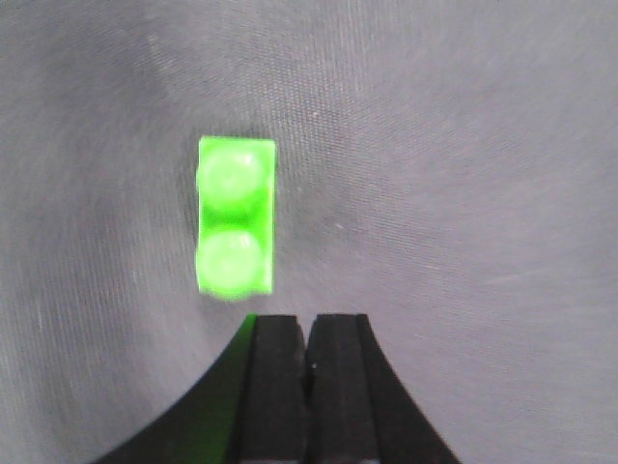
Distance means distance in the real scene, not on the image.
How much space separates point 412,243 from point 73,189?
6.30 inches

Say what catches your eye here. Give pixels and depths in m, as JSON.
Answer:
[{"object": "green block", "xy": [237, 217], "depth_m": 0.200}]

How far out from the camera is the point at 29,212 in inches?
8.68

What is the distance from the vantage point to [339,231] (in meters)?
0.230

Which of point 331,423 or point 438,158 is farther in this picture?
point 438,158

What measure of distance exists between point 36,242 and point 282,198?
0.114 metres

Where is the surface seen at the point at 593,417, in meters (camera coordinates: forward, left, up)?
(0.241, -0.148, -0.103)

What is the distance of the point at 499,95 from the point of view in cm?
21.5

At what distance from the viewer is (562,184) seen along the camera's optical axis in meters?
0.224

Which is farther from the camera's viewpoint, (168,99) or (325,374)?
(168,99)

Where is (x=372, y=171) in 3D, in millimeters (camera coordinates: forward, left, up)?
(225, -35, 18)

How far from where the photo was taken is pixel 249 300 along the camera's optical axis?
23.7 cm

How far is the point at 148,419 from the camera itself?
24.0cm

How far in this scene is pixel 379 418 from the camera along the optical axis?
0.076 metres

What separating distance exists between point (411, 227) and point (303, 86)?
0.276 feet

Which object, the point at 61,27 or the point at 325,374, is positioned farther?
the point at 61,27

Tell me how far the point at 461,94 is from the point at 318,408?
178 mm

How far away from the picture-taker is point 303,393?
8.3cm
